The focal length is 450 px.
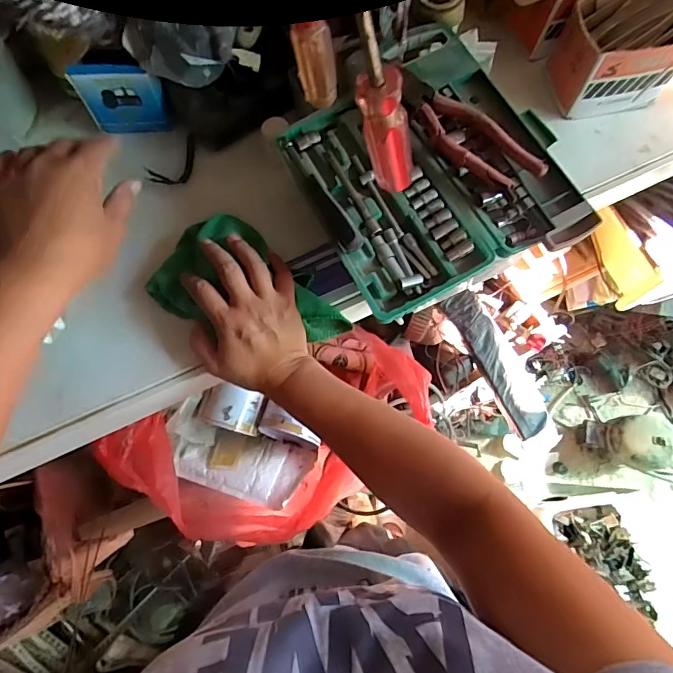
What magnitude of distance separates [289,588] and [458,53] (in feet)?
1.72

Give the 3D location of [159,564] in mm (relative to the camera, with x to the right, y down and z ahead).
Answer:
(-500, 644, 1259)

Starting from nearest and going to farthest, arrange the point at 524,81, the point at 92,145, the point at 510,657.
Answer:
the point at 510,657
the point at 92,145
the point at 524,81

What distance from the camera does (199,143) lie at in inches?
21.48

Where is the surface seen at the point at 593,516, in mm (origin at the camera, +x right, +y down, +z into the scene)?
(497, 347, 863)

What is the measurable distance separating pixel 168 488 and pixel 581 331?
4.547 feet

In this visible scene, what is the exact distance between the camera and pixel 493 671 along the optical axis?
21.5 cm

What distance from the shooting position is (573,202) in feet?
1.32

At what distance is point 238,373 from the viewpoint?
0.43 metres

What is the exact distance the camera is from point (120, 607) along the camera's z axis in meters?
1.23

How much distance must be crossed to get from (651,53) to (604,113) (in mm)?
74

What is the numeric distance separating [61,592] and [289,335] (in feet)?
1.61

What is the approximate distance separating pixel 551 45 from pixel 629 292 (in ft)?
1.76

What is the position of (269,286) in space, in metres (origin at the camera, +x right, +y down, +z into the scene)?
(-0.065, -0.049, 0.433)

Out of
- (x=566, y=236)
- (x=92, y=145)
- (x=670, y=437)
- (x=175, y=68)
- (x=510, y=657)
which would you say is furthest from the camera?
(x=670, y=437)

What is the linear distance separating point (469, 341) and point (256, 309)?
41.4 cm

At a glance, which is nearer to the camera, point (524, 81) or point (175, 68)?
point (175, 68)

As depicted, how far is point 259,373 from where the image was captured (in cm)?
43.2

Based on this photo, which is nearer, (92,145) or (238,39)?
(92,145)

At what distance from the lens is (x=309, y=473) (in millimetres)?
664

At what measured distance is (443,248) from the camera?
1.338 feet

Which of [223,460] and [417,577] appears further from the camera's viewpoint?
[223,460]

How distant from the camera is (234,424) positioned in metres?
0.61
